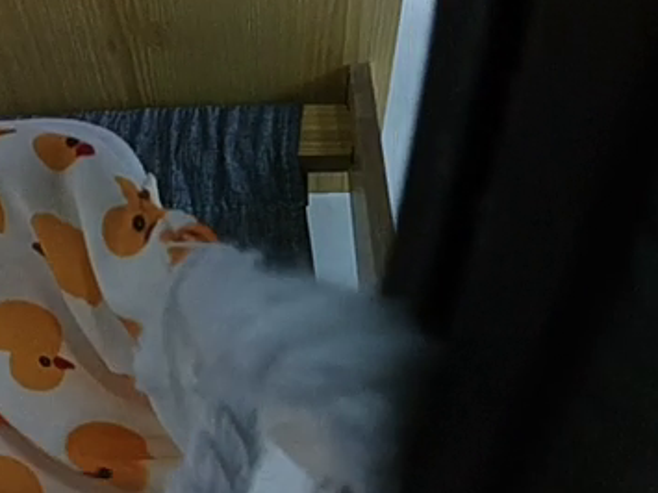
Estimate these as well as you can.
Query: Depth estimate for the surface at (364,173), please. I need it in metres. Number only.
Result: 0.254
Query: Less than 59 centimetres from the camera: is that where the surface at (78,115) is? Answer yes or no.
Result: yes
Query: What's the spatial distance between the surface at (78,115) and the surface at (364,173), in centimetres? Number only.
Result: 13.6
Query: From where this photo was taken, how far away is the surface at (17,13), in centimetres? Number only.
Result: 23.2
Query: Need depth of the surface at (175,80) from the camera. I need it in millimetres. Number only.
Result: 274
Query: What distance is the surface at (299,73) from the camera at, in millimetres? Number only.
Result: 276
